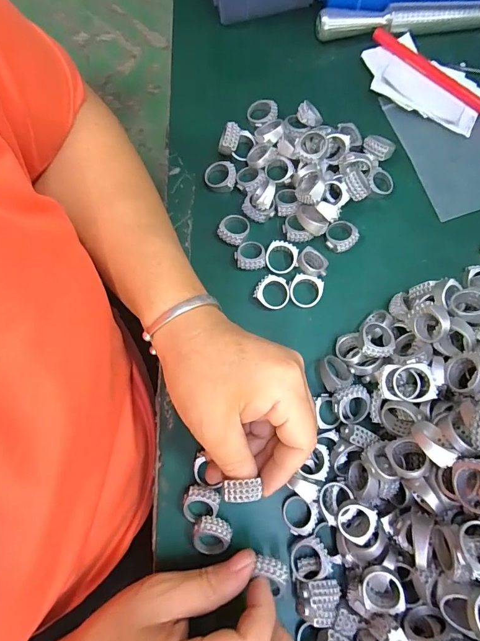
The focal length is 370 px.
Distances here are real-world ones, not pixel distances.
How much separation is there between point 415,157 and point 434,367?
0.581 ft

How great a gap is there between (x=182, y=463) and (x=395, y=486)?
135 millimetres

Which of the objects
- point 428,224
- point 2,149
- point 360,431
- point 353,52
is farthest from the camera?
point 353,52

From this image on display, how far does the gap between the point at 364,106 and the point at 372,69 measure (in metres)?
0.030

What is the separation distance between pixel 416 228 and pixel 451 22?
19.4 cm

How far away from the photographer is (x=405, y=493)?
217mm

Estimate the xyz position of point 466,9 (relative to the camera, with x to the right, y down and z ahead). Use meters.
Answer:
(0.193, -0.264, 0.311)

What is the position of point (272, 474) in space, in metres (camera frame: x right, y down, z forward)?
(0.019, 0.086, 0.207)

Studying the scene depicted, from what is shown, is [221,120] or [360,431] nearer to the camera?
[360,431]

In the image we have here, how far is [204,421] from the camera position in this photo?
197 mm

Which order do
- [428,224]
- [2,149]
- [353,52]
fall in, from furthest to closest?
[353,52]
[428,224]
[2,149]

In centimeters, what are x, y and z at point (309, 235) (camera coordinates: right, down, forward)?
(5.4, -6.5, 28.3)

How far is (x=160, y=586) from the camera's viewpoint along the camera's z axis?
202 mm

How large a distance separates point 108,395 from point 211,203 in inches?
6.59

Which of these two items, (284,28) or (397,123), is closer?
(397,123)

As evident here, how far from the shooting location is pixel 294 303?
0.906 feet

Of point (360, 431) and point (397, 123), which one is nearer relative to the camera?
point (360, 431)

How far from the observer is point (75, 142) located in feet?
0.764

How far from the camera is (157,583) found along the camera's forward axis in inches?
7.98

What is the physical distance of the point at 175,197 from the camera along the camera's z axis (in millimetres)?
303

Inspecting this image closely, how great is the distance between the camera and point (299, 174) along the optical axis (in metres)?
0.275

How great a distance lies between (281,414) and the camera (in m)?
0.190

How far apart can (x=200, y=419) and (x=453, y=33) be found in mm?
395
